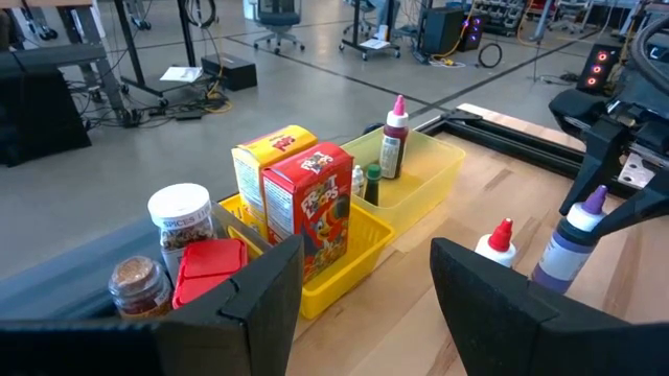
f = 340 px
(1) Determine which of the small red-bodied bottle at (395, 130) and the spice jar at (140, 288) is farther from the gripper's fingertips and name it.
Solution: The small red-bodied bottle
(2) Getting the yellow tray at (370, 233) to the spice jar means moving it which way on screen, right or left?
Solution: Left
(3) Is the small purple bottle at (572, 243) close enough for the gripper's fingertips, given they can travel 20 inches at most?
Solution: Yes
